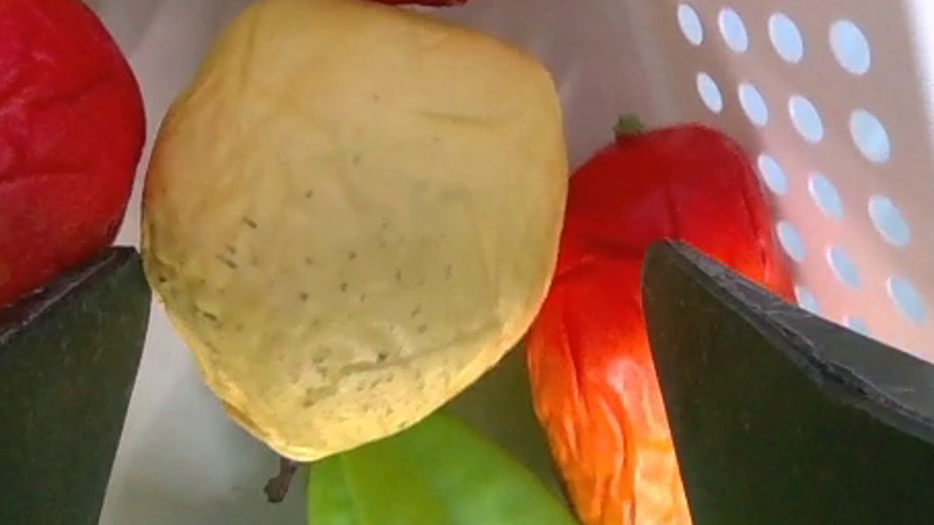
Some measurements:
The tan fruit at x=358, y=169 lies roughly 1.2 in from the fingertips.
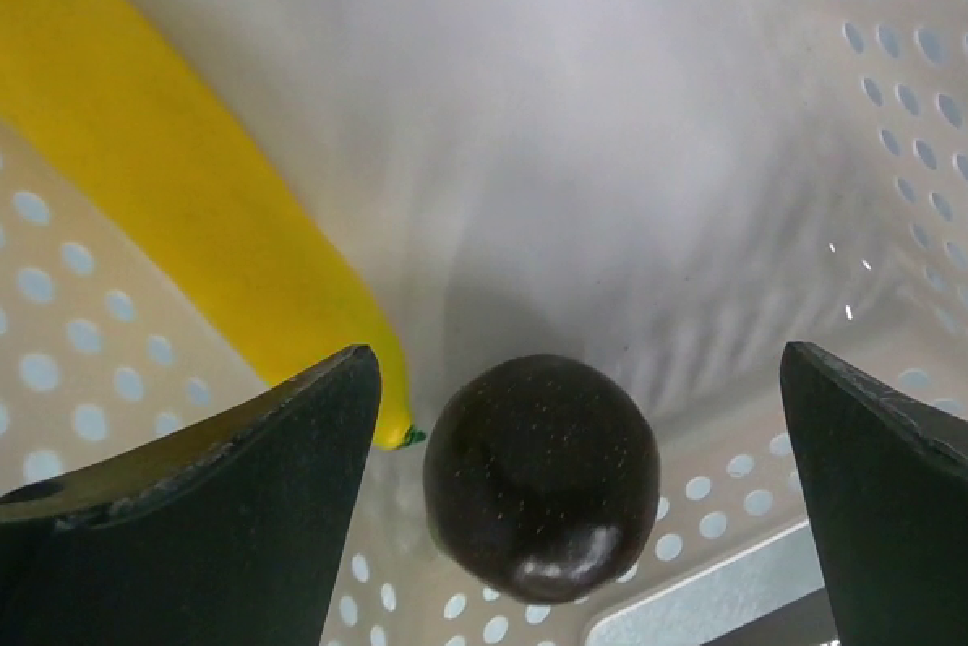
The yellow fruit at x=5, y=7 lies roughly 5.4 in from the fingertips.
